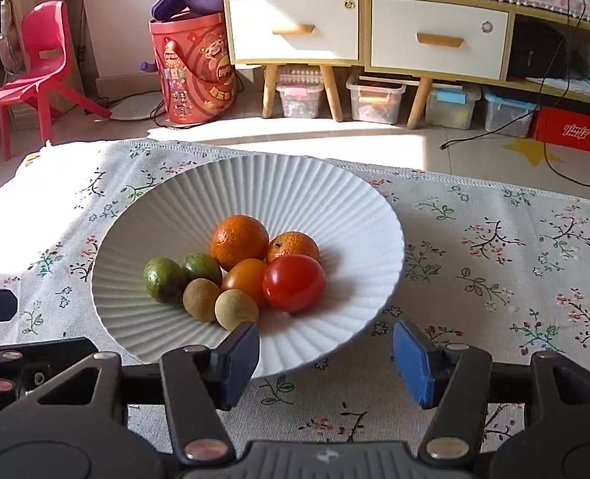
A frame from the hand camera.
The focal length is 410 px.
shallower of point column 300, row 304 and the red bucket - Point column 300, row 304
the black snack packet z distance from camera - Black snack packet not visible
